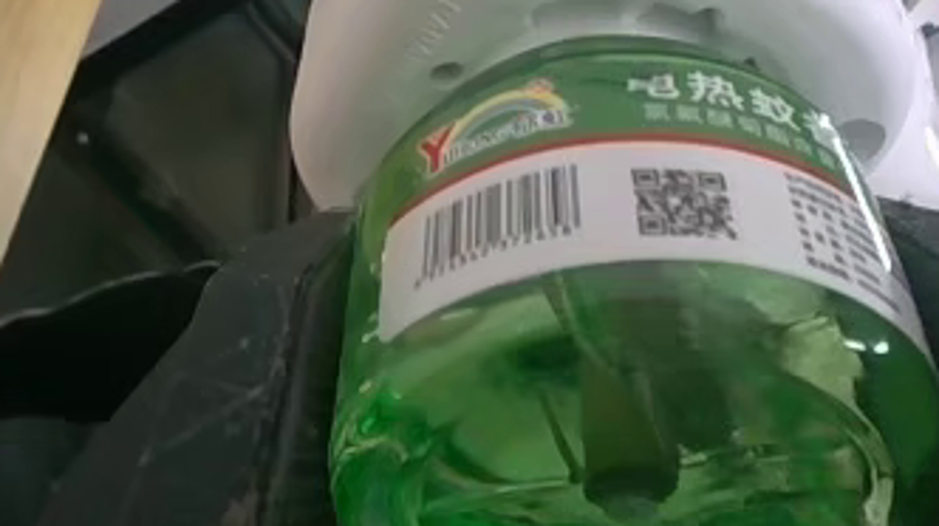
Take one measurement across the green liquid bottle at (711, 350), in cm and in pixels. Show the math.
True size ≈ 3.8 cm
Edge pixels: (345, 314), (933, 373)
Size in pixels = √((933 - 345)² + (373 - 314)²) = 591 px
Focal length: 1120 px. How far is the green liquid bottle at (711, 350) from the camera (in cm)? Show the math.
Distance = focal length · true size / size in pixels = 1120 · 3.8 / 591 = 7.2 cm
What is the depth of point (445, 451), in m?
0.071
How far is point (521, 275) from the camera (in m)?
0.066
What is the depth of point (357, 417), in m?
0.068
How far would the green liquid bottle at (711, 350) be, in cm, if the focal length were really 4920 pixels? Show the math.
Distance = focal length · true size / size in pixels = 4920 · 3.8 / 591 = 31.6 cm
